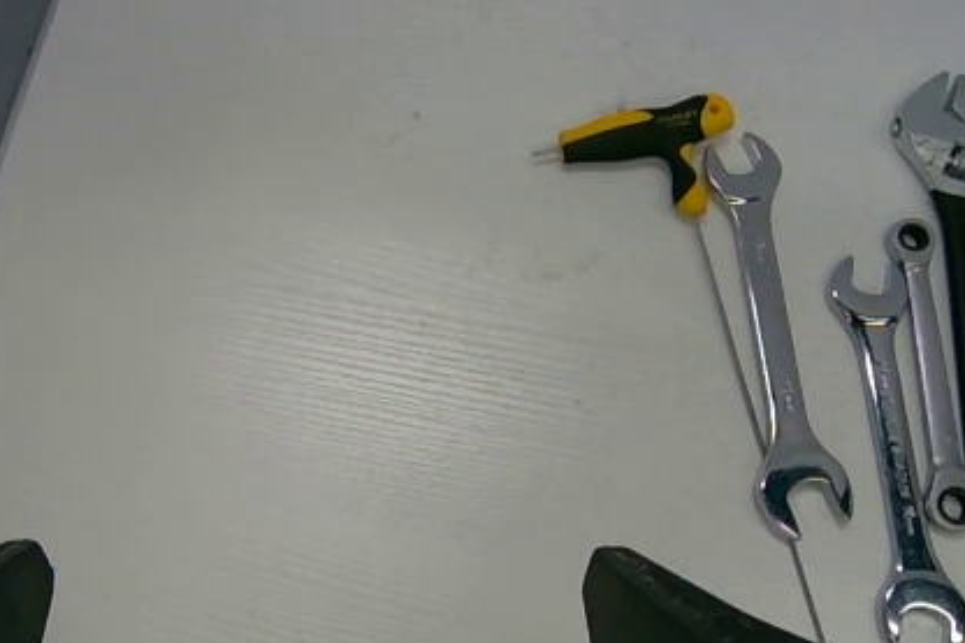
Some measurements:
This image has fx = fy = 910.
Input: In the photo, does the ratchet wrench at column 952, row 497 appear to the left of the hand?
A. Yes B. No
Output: B. No
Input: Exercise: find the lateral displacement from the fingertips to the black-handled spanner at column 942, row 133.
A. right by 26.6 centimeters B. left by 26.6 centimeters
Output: A. right by 26.6 centimeters
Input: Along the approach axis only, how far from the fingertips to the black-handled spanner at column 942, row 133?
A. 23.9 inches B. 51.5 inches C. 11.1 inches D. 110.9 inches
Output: C. 11.1 inches
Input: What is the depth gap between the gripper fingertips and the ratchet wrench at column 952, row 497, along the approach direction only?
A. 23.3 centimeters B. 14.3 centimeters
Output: B. 14.3 centimeters
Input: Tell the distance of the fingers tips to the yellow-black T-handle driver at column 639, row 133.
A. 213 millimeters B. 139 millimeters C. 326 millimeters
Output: C. 326 millimeters
